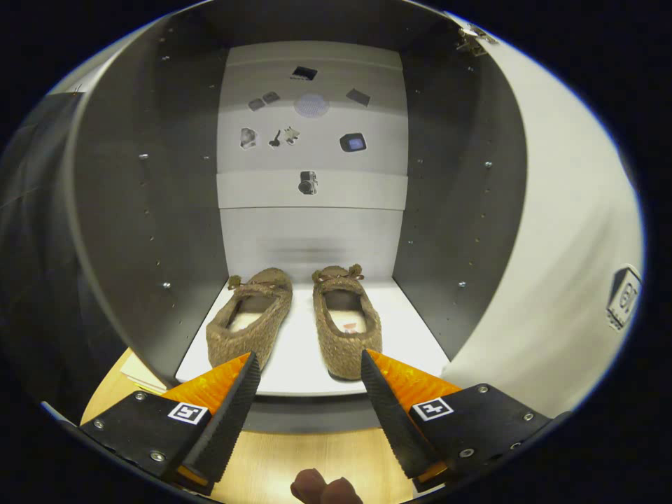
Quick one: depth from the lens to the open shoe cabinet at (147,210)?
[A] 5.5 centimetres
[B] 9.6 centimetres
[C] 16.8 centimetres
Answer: [C] 16.8 centimetres
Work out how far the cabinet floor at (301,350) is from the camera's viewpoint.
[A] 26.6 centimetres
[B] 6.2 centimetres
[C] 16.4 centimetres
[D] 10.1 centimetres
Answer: [A] 26.6 centimetres
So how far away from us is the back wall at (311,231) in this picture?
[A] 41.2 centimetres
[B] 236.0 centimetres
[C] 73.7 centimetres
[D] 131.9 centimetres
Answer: [A] 41.2 centimetres
